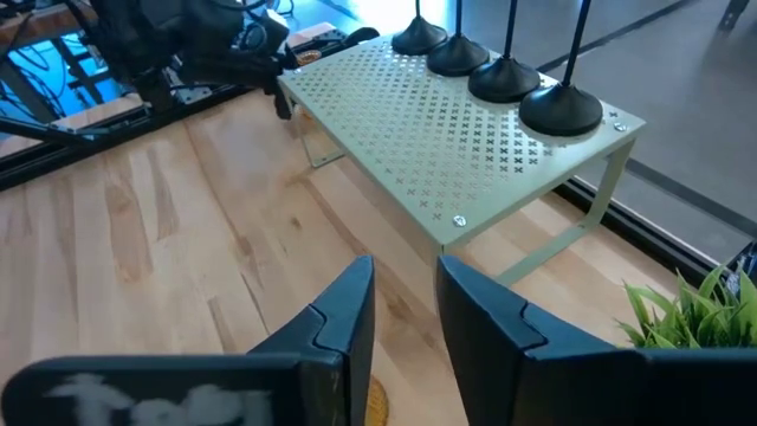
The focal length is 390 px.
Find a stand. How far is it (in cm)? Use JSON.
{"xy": [458, 57], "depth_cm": 40.3}
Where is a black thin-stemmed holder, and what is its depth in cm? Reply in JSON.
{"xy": [561, 111], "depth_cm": 31.6}
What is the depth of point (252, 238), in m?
0.47
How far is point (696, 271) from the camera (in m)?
0.35
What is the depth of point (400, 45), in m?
0.46
